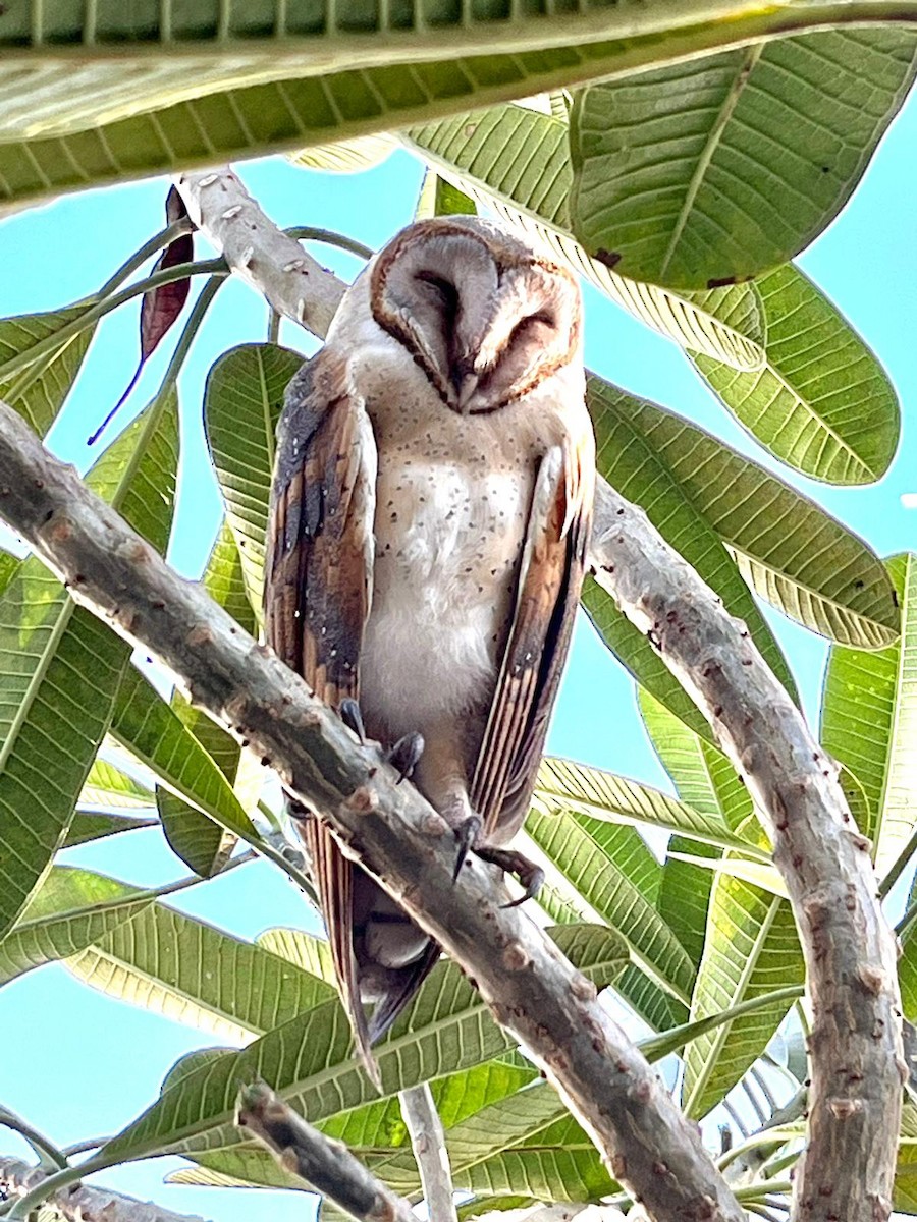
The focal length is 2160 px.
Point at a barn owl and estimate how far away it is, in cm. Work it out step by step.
Position in the image: (430, 554)
Edge pixels: (369, 1067), (461, 218)
Apparent size = √((461 - 369)² + (1067 - 218)²) = 854 px
Physical size ≈ 34.5 cm
Distance = focal length × physical size / apparent size = 2160 × 34.5 / 854 = 87.3 cm
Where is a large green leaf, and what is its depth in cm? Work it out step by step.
Position in the image: (330, 1062)
Edge pixels: (99, 1157), (619, 955)
Apparent size = √((619 - 99)² + (1157 - 955)²) = 558 px
Physical size ≈ 21.0 cm
Distance = focal length × physical size / apparent size = 2160 × 21.0 / 558 = 81.3 cm
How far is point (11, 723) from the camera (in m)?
0.79
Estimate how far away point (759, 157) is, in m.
0.63
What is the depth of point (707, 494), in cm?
89.8
